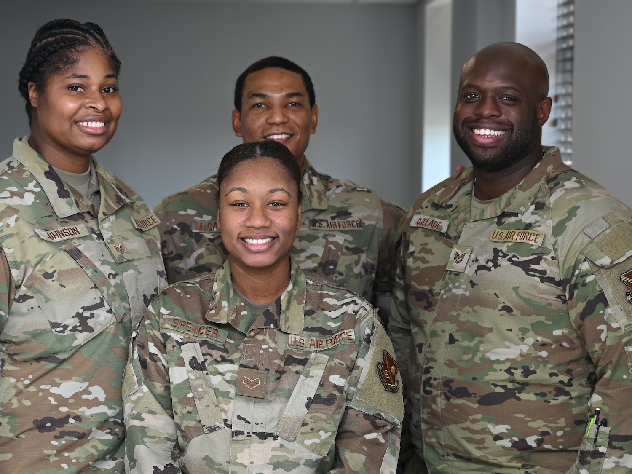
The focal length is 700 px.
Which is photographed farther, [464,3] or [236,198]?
[464,3]

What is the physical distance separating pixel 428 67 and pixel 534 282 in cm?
543

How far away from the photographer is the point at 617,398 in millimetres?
1667

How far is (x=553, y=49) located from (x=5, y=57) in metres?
5.57

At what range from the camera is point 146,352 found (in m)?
1.58

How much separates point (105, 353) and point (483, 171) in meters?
1.16

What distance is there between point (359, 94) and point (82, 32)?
603 centimetres

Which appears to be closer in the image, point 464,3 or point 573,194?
point 573,194

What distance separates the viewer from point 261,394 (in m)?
1.55

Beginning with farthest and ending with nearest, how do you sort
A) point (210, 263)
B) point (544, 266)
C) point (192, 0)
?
point (192, 0) → point (210, 263) → point (544, 266)

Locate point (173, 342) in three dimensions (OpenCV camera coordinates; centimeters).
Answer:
(-33, 24, 157)

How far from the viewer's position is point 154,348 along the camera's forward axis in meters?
1.57

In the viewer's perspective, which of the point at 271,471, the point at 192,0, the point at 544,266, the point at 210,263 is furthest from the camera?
the point at 192,0

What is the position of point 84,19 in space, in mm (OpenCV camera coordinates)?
(-2439, -2296, 7235)

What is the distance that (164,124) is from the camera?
745 centimetres

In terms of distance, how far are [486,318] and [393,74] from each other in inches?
237

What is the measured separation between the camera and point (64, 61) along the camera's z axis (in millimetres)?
1699

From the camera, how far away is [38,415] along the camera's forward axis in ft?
5.22

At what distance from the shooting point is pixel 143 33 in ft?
24.0

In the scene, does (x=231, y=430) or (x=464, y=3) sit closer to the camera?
(x=231, y=430)

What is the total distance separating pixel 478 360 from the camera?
191cm

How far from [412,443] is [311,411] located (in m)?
0.74

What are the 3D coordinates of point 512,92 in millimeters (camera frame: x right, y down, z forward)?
(542, -401, 1960)
